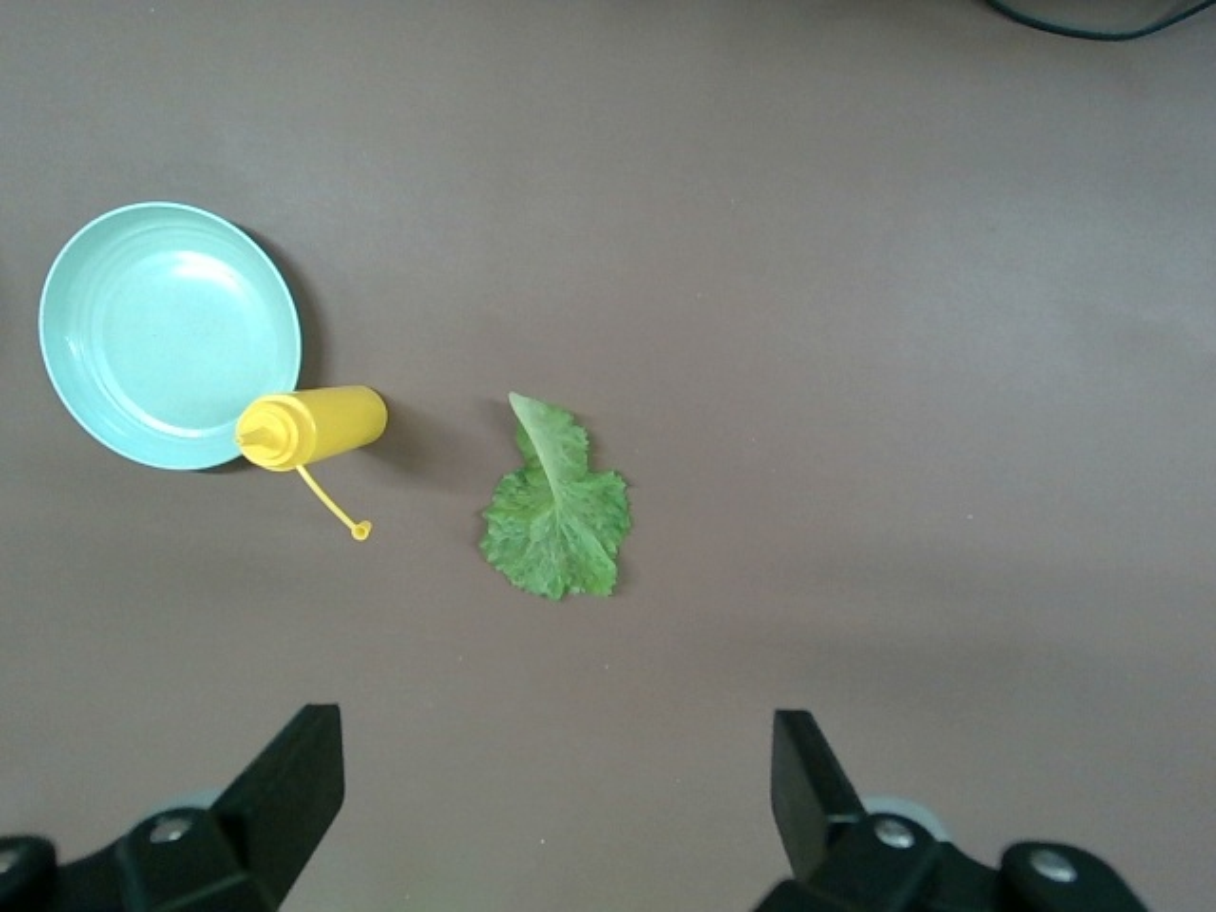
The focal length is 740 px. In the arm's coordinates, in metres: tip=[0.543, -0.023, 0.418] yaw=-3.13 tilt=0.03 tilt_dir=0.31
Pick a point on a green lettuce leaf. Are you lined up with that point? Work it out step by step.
Green lettuce leaf: pixel (555, 513)
Where the gripper would land: (609, 469)
Offset right in the image: about -0.041 m
Offset up in the image: about -0.033 m
Image right, in the arm's axes = (cos(yaw), sin(yaw)) = (cos(-3.13), sin(-3.13)) = (-1.000, -0.012)
Image up, in the arm's axes = (-sin(yaw), cos(yaw)) = (0.012, -1.000)
Move = offset right * image right + offset up * image up = -0.041 * (-1.000, -0.012) + (-0.033) * (0.012, -1.000) = (0.041, 0.033) m
Goal = tip + move = (0.543, -0.023) + (0.041, 0.033) = (0.584, 0.010) m
Distance to move = sqrt(0.041^2 + 0.033^2) = 0.053 m
Lined up (within 0.02 m)? 0.053 >= 0.02, so no
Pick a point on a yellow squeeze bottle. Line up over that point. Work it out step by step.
Yellow squeeze bottle: pixel (289, 432)
Where the gripper would land: (609, 469)
Offset right in the image: about -0.185 m
Offset up in the image: about 0.043 m
Image right, in the arm's axes = (cos(yaw), sin(yaw)) = (cos(-3.13), sin(-3.13)) = (-1.000, -0.012)
Image up, in the arm's axes = (-sin(yaw), cos(yaw)) = (0.012, -1.000)
Move = offset right * image right + offset up * image up = -0.185 * (-1.000, -0.012) + 0.043 * (0.012, -1.000) = (0.186, -0.041) m
Goal = tip + move = (0.543, -0.023) + (0.186, -0.041) = (0.729, -0.064) m
Distance to move = sqrt(0.186^2 + (-0.041)^2) = 0.190 m
Already lined up (within 0.02 m)? 0.190 >= 0.02, so no
